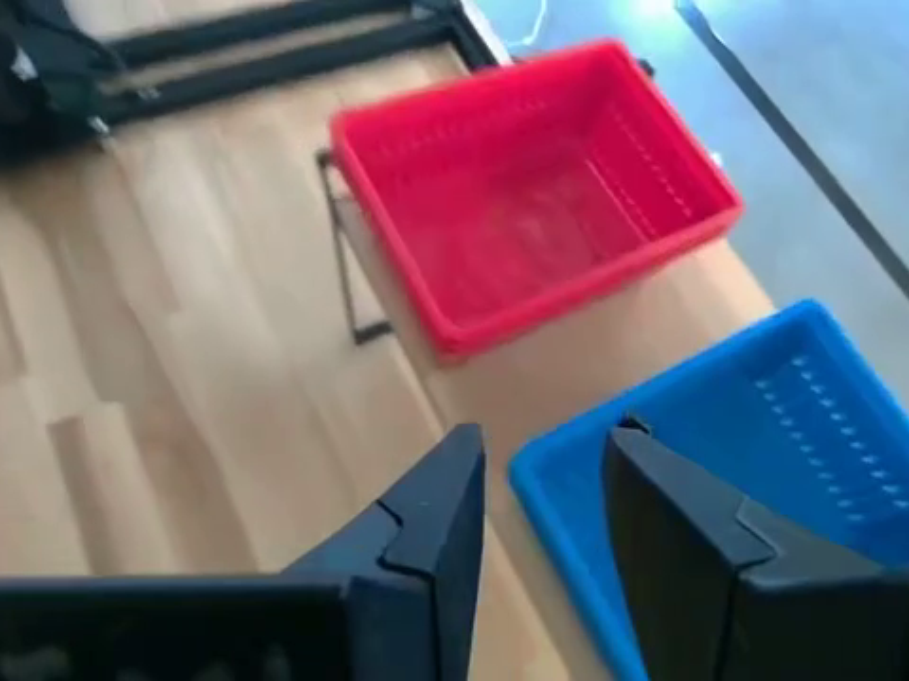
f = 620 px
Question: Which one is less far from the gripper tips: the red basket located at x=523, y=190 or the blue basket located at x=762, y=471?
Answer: The blue basket.

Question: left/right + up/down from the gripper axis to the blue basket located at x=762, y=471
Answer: 4.8 inches right, 4.1 inches down.

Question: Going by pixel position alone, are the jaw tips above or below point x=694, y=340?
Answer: Below.

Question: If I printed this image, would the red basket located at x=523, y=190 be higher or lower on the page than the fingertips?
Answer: Higher.

